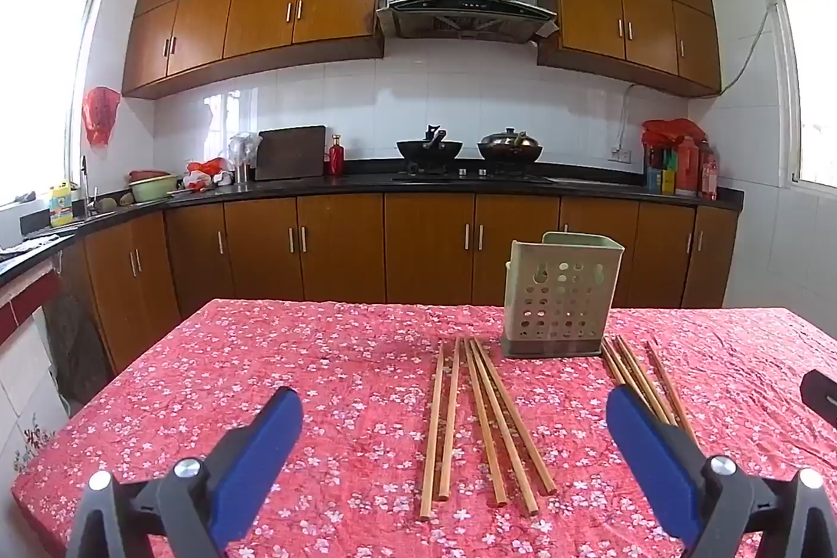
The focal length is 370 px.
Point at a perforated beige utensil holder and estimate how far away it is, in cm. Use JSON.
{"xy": [562, 279], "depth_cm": 40.2}
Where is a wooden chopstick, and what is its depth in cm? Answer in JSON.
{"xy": [505, 395], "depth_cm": 35.4}
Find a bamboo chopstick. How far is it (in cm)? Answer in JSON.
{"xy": [435, 393], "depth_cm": 35.5}
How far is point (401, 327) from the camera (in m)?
0.503
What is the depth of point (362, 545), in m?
0.189
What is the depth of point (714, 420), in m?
0.297
